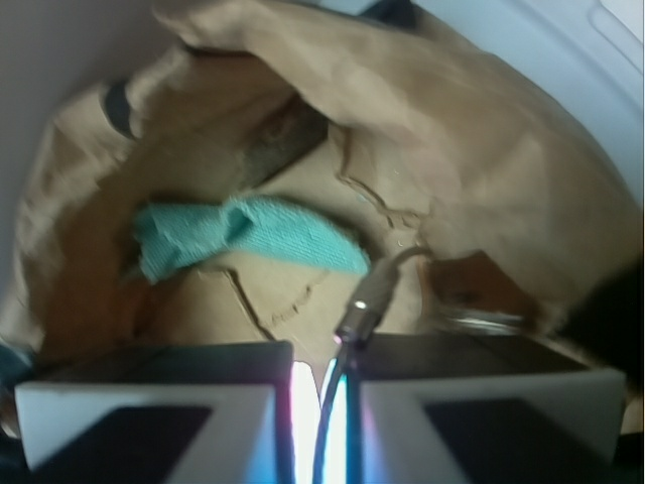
1. Give me the depth of the spot at (162, 226).
17.7cm
2. I'm trying to figure out how much farther back the spot at (248, 327) is than the spot at (97, 248). Any idea?
5.3cm
3. So how far is the spot at (97, 248) from the spot at (419, 21)?
18.7cm
4. camera to the spot at (186, 299) distance pls
22.5cm
5. Given the spot at (597, 76) and the spot at (419, 21), return the one closer to the camera.
the spot at (597, 76)
6. What's the depth to the spot at (549, 46)?
13.0cm
